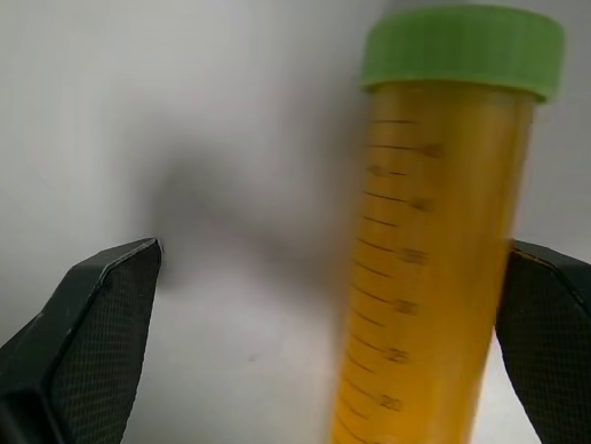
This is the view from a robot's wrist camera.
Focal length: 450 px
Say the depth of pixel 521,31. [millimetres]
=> 75 mm.
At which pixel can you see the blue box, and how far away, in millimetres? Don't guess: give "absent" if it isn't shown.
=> absent
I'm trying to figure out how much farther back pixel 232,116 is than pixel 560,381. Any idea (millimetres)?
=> 28 mm.
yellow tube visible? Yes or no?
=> Yes.
